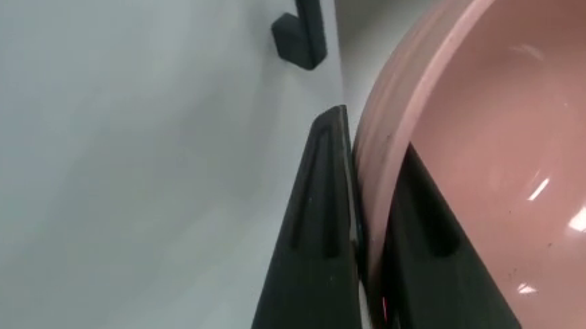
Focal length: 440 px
How much farther than point (332, 191) is point (84, 196) from the camera, in cm? Number only.
Answer:
8.0
What distance separates the bowl near (567, 143) from point (440, 216), in cm? Number only.
Answer:
9.4
How far away does the bowl near (567, 143) sit from the point where this was shot, in cm? Number only.
Answer:
14.5
Depth estimate for point (540, 2), please. Report lengths in cm. Number only.
Answer:
11.5
I need to know: is point (504, 117) over 10 cm from the camera? True or false?
Answer:
true
